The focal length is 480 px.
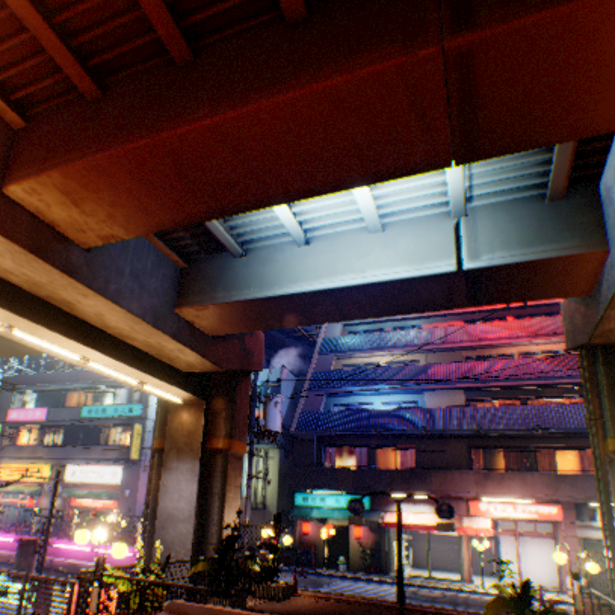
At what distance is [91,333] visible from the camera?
11.6 meters

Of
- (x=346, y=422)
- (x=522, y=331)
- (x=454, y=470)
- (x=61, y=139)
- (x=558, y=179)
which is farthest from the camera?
(x=522, y=331)

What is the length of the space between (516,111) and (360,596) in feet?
54.1

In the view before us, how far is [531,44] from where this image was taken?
20.0ft

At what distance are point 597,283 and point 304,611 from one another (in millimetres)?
10737

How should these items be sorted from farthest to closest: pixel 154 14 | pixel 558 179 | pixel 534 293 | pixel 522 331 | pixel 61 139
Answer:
pixel 522 331
pixel 534 293
pixel 558 179
pixel 61 139
pixel 154 14

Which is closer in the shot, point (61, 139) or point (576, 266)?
point (61, 139)

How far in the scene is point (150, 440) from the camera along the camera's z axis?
32.9 meters

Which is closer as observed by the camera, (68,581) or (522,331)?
(68,581)

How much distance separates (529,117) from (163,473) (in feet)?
47.1

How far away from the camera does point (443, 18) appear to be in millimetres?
6260

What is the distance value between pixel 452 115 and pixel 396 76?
1039 millimetres

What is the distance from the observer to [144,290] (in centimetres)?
1162

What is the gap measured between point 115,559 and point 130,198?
1656 centimetres

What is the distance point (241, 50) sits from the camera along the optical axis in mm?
7321

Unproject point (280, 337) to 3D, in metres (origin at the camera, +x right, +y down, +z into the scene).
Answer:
(-3.72, 4.09, 60.81)

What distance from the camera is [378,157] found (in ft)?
25.2

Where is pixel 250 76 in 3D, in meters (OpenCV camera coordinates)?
(-0.85, -3.11, 7.04)

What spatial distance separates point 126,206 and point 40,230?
1.78m

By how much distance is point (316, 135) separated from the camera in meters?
7.23

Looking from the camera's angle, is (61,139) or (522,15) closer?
(522,15)

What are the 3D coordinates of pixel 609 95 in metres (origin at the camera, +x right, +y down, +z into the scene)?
(3.60, -2.49, 6.77)

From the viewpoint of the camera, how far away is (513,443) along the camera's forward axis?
25636mm
